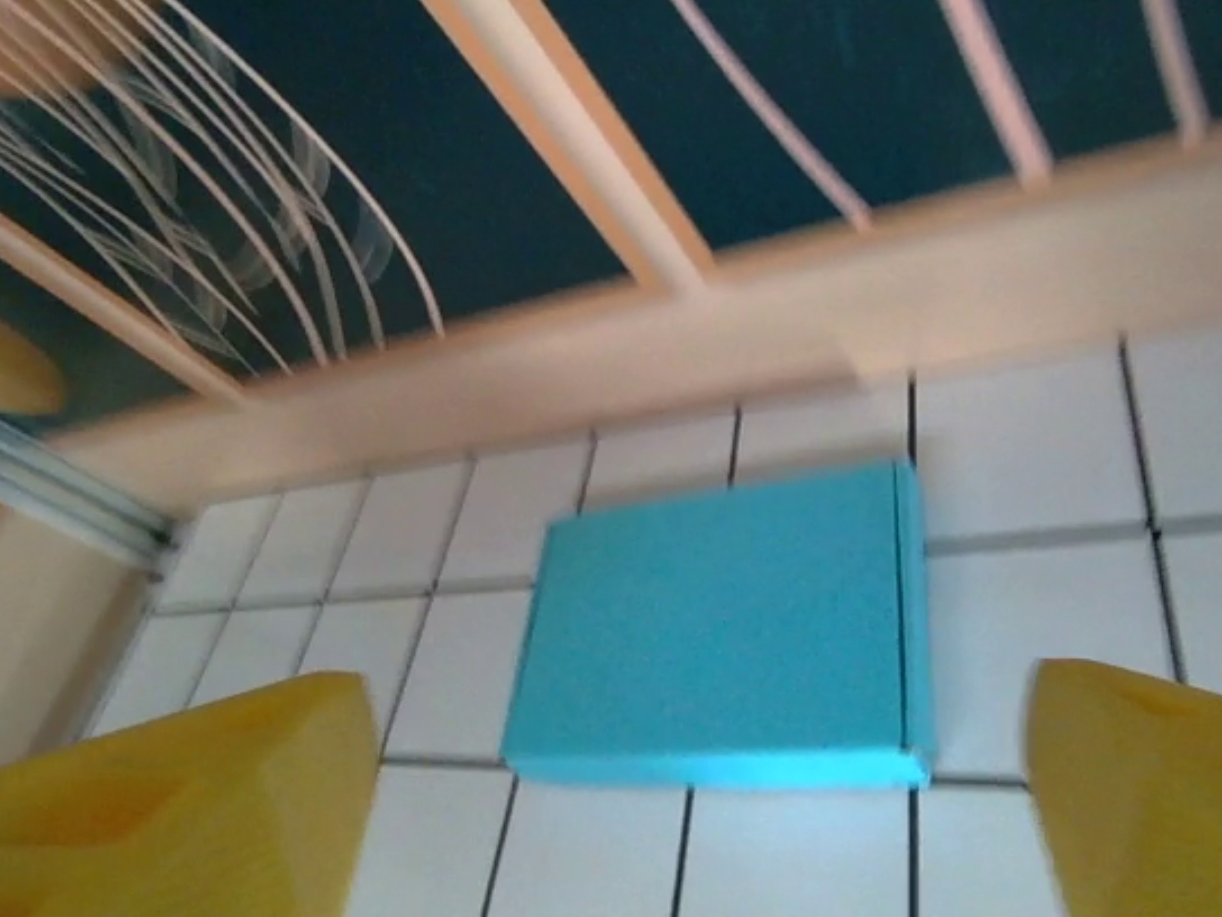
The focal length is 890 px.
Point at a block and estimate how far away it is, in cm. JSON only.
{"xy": [728, 637], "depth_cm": 39.3}
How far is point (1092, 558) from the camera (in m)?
0.367
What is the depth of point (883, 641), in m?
0.357
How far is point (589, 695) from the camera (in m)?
0.410
